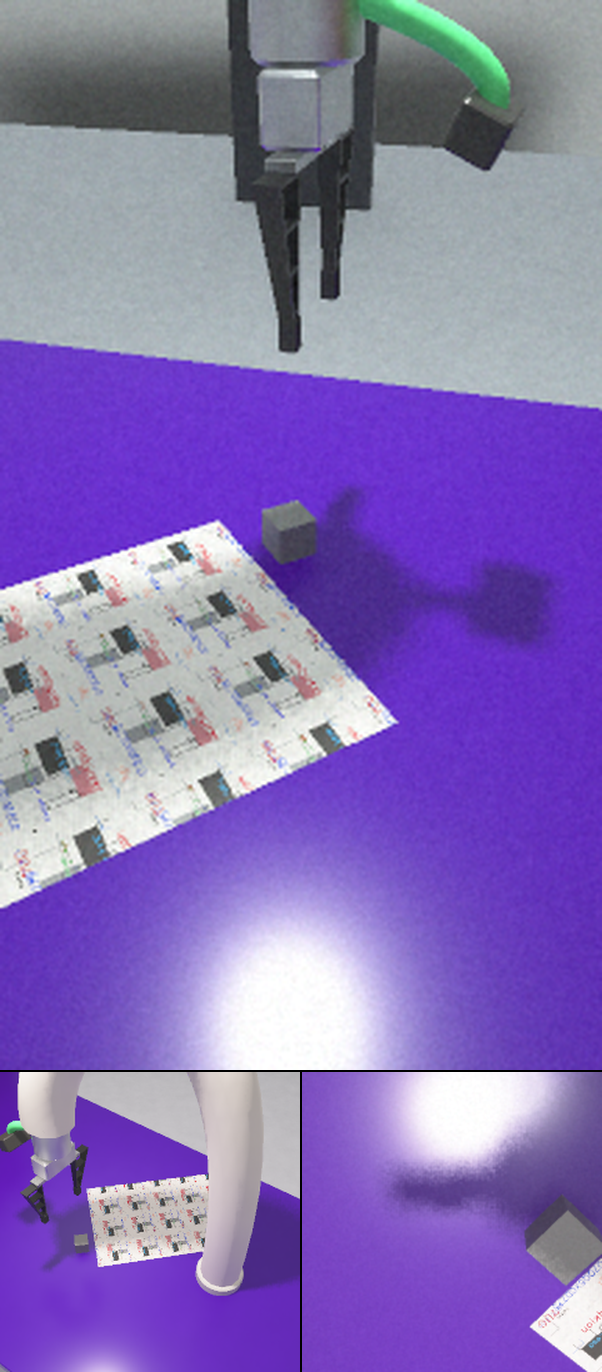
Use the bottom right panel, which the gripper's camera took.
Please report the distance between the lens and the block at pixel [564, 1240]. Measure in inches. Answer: It's 8.8 in away.
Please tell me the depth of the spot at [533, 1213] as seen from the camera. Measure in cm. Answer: It's roughly 24.9 cm from the lens.
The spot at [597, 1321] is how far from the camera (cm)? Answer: Depth: 26.4 cm.
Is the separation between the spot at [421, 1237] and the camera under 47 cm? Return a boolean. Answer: true
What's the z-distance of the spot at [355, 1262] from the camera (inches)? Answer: It's 10.5 in away.
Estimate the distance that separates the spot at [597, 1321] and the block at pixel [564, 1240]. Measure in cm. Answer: About 6.7 cm, straight-line.
